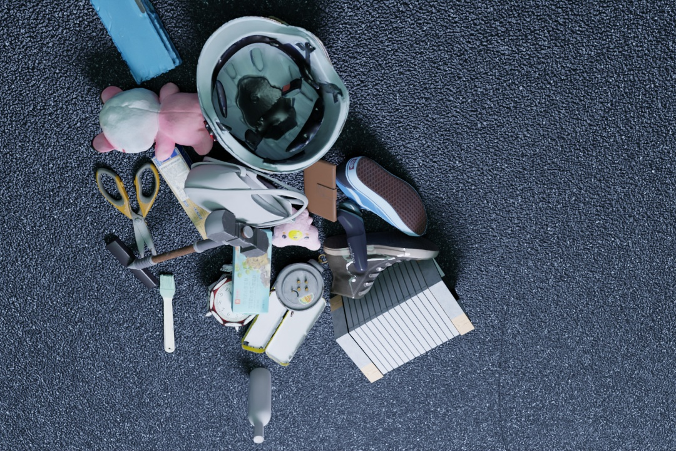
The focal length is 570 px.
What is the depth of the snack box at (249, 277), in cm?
117.8
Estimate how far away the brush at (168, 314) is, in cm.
128.9
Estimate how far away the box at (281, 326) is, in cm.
129.7
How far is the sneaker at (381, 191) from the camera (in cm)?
115.2
